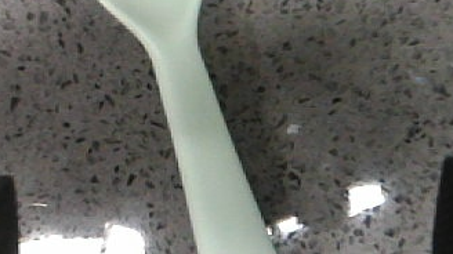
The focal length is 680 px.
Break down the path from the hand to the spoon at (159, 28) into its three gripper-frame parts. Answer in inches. left by 0.6 inches, up by 0.5 inches, forward by 2.4 inches
